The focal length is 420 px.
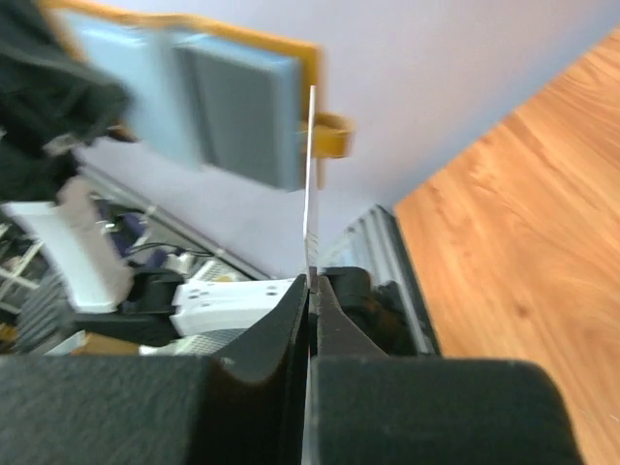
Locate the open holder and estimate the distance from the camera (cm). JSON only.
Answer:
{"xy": [203, 107], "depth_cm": 21.8}

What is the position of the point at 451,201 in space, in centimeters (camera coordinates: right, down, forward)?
(23.6, -5.2, 68.0)

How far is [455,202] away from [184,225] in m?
0.51

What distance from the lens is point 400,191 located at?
82.2 centimetres

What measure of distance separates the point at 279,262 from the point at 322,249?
97 mm

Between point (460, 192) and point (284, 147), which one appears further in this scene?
point (460, 192)

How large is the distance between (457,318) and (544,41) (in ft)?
1.57

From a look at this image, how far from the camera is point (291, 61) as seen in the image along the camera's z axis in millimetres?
179

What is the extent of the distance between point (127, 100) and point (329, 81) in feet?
1.62

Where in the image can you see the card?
(310, 175)

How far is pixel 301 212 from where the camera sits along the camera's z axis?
0.84 meters

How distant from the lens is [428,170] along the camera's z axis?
2.599 feet

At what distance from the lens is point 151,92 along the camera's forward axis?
22.8 cm

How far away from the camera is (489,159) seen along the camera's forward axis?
664 millimetres

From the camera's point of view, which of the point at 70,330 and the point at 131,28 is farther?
the point at 70,330

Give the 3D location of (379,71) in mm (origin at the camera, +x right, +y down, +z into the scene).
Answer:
(115, -266, 680)

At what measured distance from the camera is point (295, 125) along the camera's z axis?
20.4cm

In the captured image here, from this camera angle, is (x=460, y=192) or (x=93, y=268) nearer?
(x=93, y=268)

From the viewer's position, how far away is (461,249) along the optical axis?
60.8 cm
